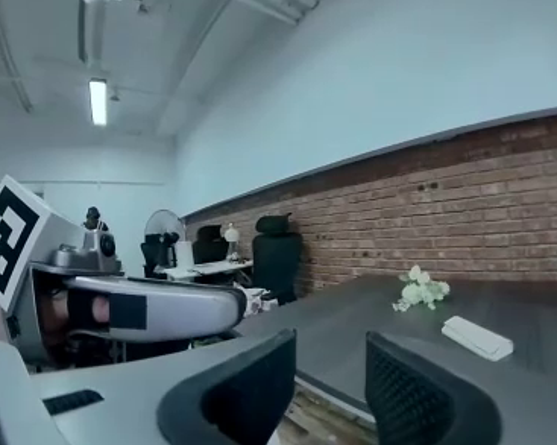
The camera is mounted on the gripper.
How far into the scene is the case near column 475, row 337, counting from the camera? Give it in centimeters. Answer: That's 32.6 cm.
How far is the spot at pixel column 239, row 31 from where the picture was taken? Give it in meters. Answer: It's roughly 2.035 m from the lens.
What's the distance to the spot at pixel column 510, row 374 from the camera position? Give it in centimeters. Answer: Looks like 21.7 cm.
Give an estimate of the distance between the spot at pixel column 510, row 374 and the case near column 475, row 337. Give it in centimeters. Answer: That's roughly 11.2 cm.
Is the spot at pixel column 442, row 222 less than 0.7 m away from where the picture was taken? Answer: No
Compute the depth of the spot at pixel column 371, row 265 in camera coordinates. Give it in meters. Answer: I'd say 1.283 m.
